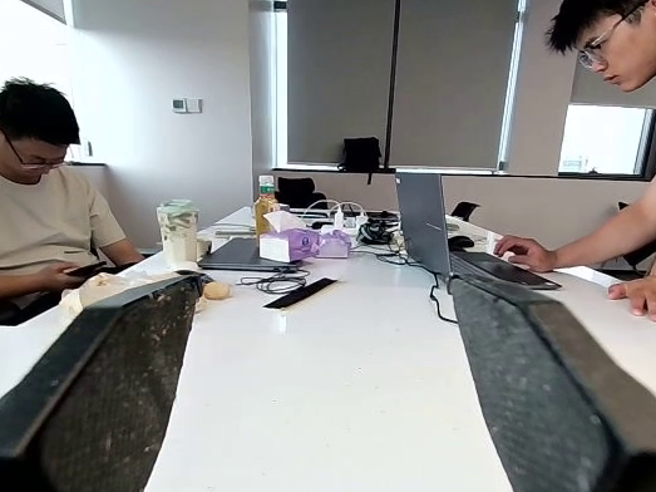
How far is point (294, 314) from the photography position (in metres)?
0.613

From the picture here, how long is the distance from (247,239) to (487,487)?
0.920 metres

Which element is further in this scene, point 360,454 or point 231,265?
point 231,265

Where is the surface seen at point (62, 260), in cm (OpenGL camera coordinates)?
(-76.1, -4.2, -106.7)

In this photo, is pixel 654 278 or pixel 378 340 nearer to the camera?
pixel 378 340

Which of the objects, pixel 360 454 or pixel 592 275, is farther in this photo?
pixel 592 275

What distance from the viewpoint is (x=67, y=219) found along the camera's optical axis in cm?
108.9

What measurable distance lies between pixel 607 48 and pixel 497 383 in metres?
1.040

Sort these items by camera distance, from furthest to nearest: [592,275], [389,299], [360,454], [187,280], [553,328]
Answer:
[592,275]
[389,299]
[360,454]
[187,280]
[553,328]

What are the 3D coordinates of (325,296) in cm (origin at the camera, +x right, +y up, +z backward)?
(-0.5, -9.6, -70.6)

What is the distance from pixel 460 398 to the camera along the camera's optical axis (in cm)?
40.6

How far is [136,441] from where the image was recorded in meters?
0.066

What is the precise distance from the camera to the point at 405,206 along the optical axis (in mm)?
987

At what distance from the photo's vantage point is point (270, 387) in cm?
40.6

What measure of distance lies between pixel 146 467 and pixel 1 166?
4.050 ft

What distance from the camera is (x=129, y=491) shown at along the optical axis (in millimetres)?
63

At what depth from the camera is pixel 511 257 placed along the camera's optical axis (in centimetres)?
103.2

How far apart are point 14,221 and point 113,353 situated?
1.223m

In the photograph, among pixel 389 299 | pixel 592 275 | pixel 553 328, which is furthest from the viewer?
pixel 592 275

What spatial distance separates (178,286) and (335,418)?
319mm

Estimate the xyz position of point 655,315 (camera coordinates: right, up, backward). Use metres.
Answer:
(0.562, -0.120, -0.668)

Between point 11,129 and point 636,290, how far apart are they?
141.2 centimetres

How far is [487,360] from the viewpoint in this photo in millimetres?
78
